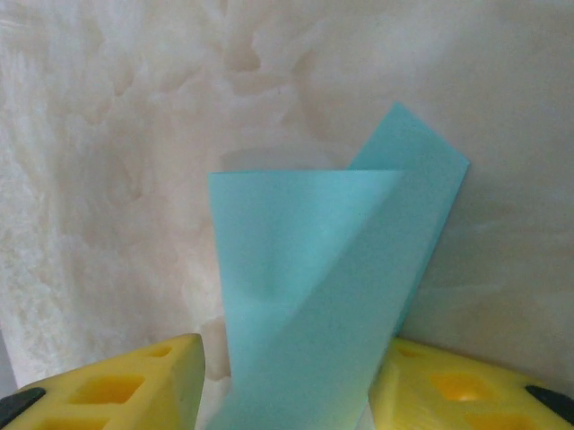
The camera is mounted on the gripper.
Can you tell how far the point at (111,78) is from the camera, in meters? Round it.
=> 0.15 m
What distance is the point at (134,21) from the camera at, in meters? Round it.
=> 0.13 m
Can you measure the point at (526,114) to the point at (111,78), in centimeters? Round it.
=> 16 cm
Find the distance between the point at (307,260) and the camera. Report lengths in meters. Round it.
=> 0.08 m
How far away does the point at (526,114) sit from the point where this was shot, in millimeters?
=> 62 mm
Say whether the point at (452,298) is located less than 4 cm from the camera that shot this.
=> nope
